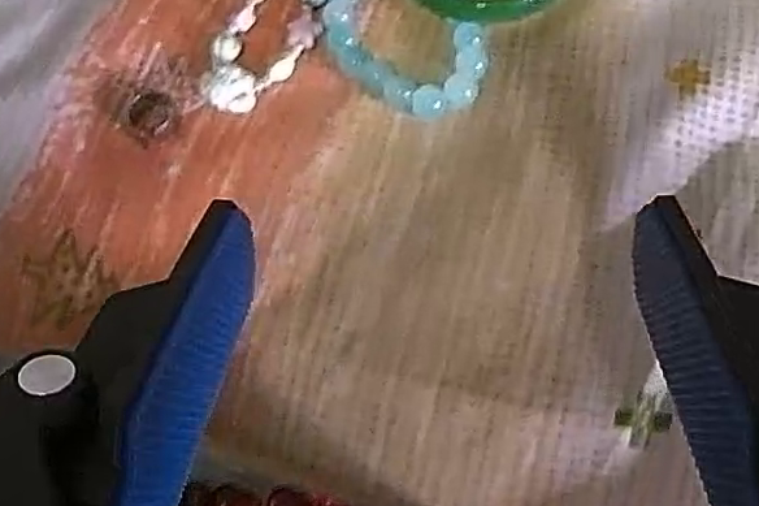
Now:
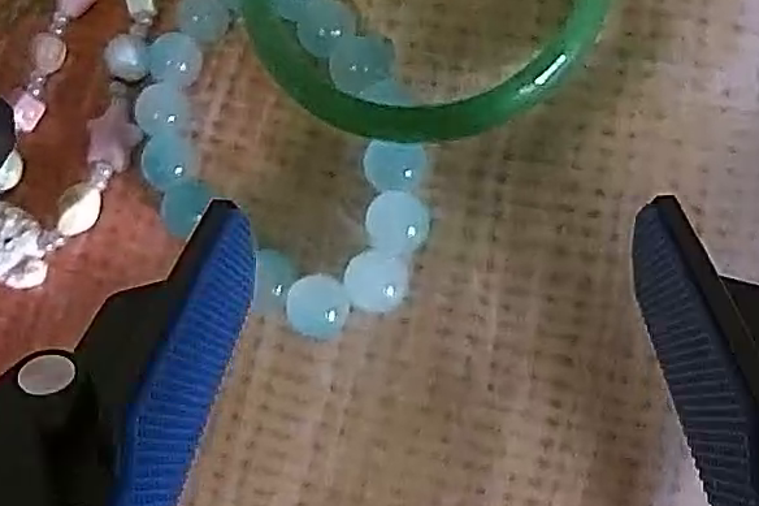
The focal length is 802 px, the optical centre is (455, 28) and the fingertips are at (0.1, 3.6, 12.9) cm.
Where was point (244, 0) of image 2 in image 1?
out of view
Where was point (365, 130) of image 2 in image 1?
[457, 16]
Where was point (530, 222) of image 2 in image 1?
[540, 63]
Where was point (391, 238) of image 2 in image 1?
[467, 69]
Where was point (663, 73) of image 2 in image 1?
out of view
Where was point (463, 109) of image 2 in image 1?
[506, 6]
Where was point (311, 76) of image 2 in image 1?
out of view
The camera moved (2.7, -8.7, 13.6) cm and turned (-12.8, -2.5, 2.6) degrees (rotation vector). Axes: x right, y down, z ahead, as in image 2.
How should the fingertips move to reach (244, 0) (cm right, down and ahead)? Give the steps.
Same point in image 1: out of view, so can't triangulate
Estimated depth ≈ 15.4 cm
Right of the camera = (x - centre x) * depth / focal length = (244 - 455) * 15.4 / 802 = -4.1 cm
Down from the camera = (y - centre y) * depth / focal length = (0 - 28) * 15.4 / 802 = -0.5 cm
From the fingertips = (right, down, depth) - fingertips = (-4.1, -0.5, 15.4) - (0.1, 3.6, 12.9) = (-4.2, -4.1, 2.5) cm
Is that point where the fingertips would close? no
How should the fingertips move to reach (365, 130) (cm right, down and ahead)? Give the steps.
Same point in image 1: (457, 16)
Lens distortion: small
Corrected for the turn = (457, 16) rotated by (12.8, 2.5, -2.6) degrees = (488, -168)
Parallax in y = -168 - 130 = -298 px
Pixels from centre = -168 - 28 = -196 px
Depth = (focal length * move down - pixels from centre * move ahead) / parallax = (802 * (-8.7) - (-196) * 13.6) / (-298) = (-6977.4 - (-2665.6)) / (-298) = -4311.8 / (-298) = 14.5 cm
Right of the camera = (x - centre x) * depth / focal length = (365 - 455) * 14.5 / 802 = -1.6 cm
Down from the camera = (y - centre y) * depth / focal length = (130 - 28) * 14.5 / 802 = 1.8 cm
From the fingertips = (right, down, depth) - fingertips = (-1.6, 1.8, 14.5) - (0.1, 3.6, 12.9) = (-1.7, -1.8, 1.6) cm
Is that point where the fingertips would close? no
